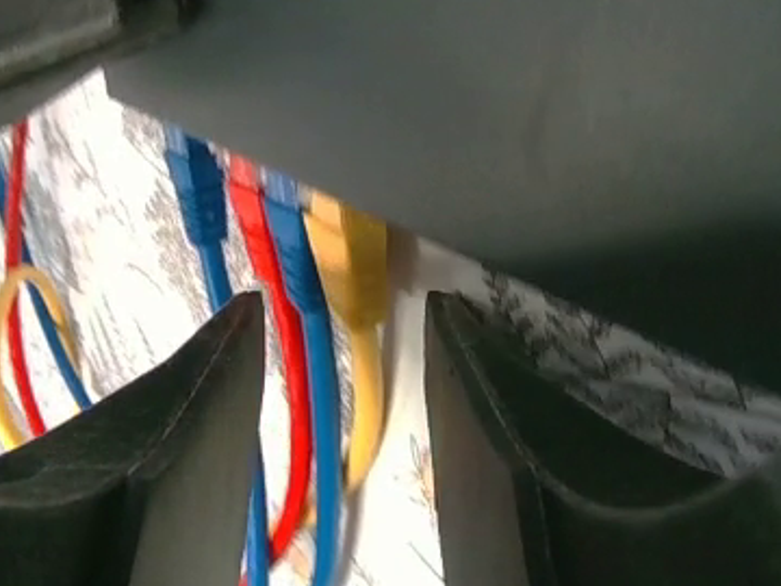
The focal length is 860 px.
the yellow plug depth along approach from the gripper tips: 0.6 cm
